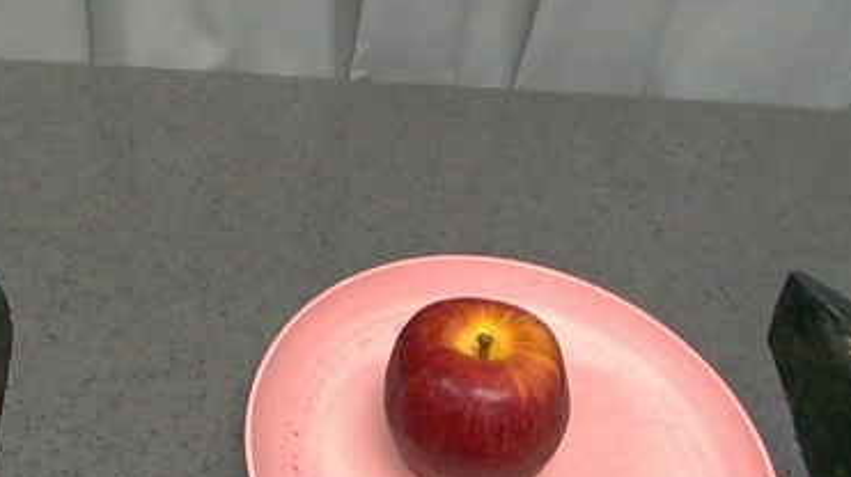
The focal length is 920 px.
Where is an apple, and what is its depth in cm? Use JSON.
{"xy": [473, 374], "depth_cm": 36.0}
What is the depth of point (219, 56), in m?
0.702
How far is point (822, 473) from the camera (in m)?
0.090
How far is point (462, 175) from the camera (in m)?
0.607
